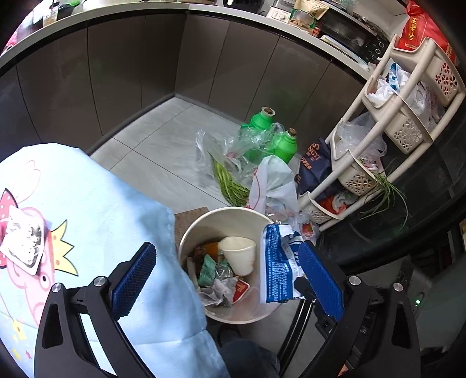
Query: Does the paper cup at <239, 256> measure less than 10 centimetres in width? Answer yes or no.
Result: Yes.
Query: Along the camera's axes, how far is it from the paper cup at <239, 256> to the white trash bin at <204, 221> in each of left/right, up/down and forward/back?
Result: 6.4 centimetres to the left, 8.9 centimetres up and 7.6 centimetres back.
